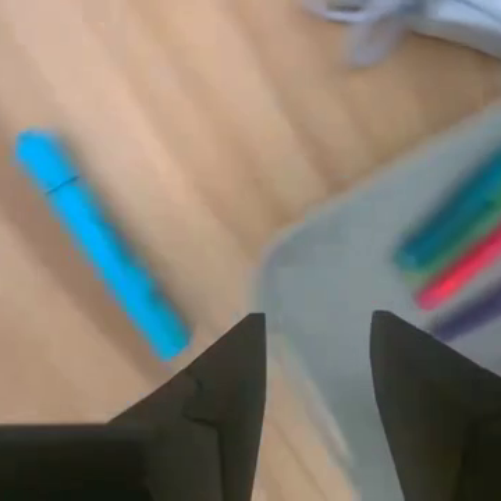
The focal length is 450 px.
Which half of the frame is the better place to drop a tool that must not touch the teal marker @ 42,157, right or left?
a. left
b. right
b
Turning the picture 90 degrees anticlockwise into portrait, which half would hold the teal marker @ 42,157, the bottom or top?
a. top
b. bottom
b
